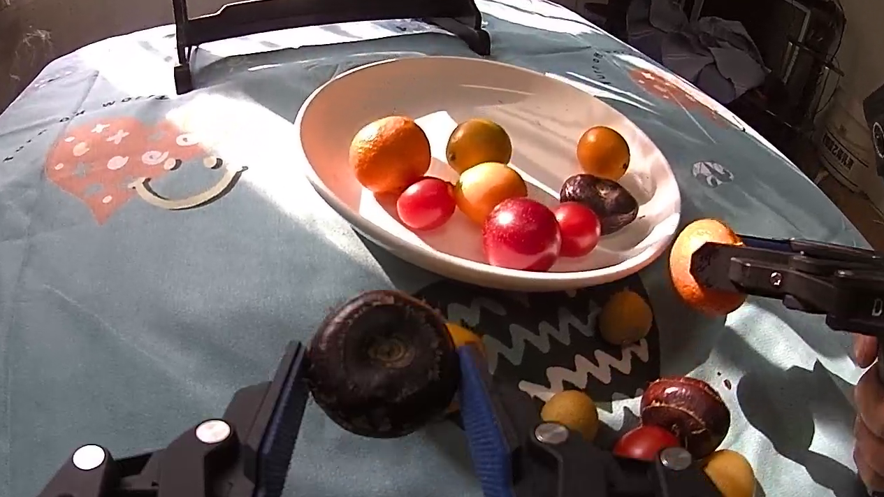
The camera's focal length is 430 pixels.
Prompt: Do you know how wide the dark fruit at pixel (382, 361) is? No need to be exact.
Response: Approx. 4cm

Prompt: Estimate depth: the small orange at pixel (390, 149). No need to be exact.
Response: Approx. 22cm

